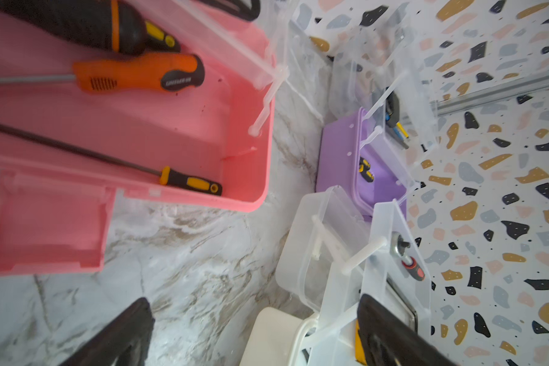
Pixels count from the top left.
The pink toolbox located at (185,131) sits 171 mm from the gripper's fingertips.
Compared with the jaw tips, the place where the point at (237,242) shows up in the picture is higher.
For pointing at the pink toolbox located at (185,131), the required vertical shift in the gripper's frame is up.
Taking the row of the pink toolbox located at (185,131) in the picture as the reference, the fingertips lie below it.
